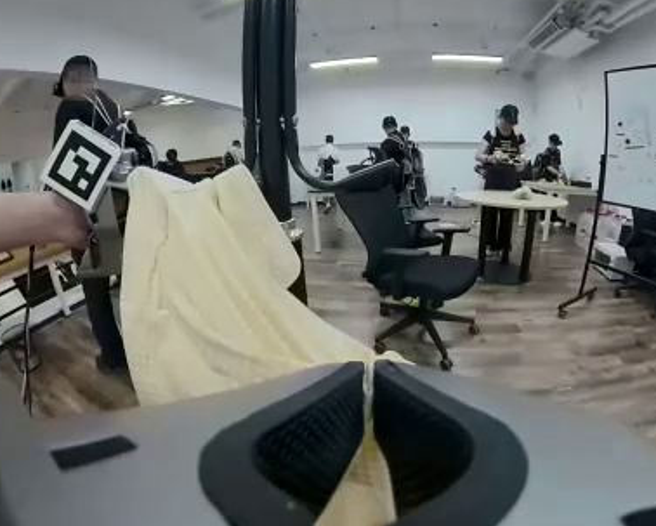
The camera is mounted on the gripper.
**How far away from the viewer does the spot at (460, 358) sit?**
about 130.9 cm

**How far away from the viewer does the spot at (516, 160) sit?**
about 212.2 cm

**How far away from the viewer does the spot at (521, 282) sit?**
about 196.0 cm

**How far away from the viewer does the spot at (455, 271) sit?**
about 129.7 cm

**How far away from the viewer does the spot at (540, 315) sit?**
about 150.2 cm

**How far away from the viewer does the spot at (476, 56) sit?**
about 309.8 cm

